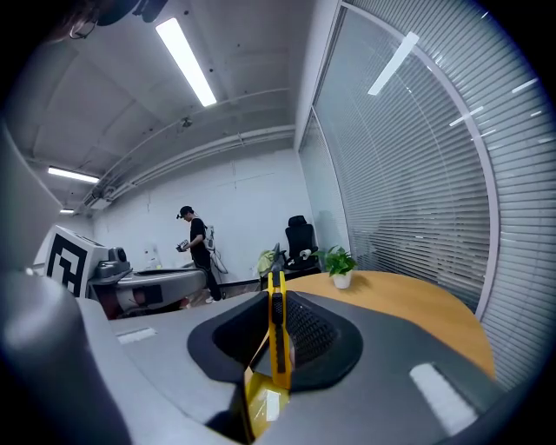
Figure out the depth difference between the surface at <264, 223> and the closer surface at <370, 212>
1.72 m
closer one? the surface at <221, 176> / the surface at <276, 253>
the surface at <276, 253>
What is the distance between the surface at <228, 286> and the surface at <221, 176>, measured point to point?
2.34 m
camera to the surface at <225, 145> distance pls
2.11 m
